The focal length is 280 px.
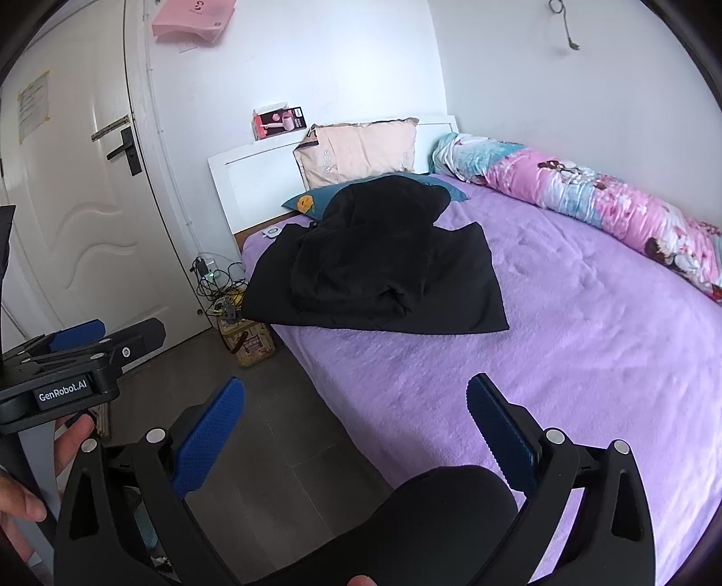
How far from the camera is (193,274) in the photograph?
1142 mm

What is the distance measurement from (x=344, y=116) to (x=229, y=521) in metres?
1.75

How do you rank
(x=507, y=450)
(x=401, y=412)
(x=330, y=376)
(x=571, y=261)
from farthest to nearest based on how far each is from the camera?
(x=571, y=261)
(x=330, y=376)
(x=401, y=412)
(x=507, y=450)

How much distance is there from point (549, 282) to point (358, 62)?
4.415 ft

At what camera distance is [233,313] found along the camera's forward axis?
109.3cm

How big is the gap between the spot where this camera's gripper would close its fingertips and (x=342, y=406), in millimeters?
358

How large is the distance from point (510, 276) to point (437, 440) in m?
0.49

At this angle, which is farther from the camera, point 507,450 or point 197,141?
point 197,141

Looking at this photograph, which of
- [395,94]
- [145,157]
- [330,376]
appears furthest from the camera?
[395,94]

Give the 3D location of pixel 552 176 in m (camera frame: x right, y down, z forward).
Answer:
(0.859, -0.554, 0.904)

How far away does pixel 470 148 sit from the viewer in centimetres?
124.3

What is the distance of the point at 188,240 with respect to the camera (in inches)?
41.91

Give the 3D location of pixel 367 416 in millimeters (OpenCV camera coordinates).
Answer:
(19, 175, 407)

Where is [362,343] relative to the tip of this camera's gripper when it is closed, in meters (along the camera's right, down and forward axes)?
(0.011, 0.040, 0.388)

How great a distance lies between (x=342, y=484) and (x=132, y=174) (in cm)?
145.0

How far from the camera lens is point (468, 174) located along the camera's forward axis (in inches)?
49.98

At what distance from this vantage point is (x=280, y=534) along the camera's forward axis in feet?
2.04

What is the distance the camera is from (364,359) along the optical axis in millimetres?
491

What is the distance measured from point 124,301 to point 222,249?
0.60m

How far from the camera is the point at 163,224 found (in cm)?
99.9

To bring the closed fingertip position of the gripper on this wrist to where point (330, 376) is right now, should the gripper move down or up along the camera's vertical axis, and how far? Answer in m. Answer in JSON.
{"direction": "down", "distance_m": 0.094}

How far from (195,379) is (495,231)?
1419mm

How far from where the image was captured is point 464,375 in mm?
436

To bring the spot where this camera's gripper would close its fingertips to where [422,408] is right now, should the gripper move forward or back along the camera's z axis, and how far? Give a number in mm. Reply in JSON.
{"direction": "forward", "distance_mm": 267}

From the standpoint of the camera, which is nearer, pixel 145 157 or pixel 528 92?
pixel 145 157

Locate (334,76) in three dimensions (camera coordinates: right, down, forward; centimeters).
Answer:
(-10.4, -109.2, 101.9)

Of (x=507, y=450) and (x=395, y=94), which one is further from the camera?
(x=395, y=94)
